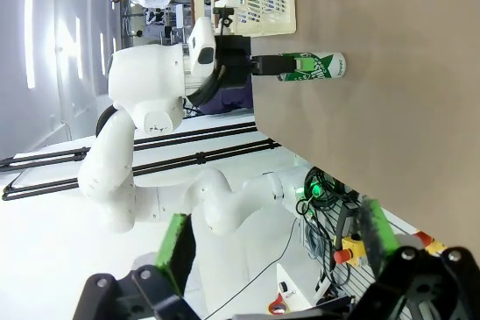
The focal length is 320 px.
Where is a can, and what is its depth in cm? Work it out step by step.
Location: (314, 65)
Opposite edges: (310, 52), (312, 79)
Apparent size = √((312 − 310)² + (79 − 52)²) = 27 px
Physical size ≈ 4.8 cm
Distance from the camera = focal length × physical size / apparent size = 320 × 4.8 / 27 = 56.9 cm
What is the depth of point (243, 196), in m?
0.978
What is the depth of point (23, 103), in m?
2.431
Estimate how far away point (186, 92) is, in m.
0.479
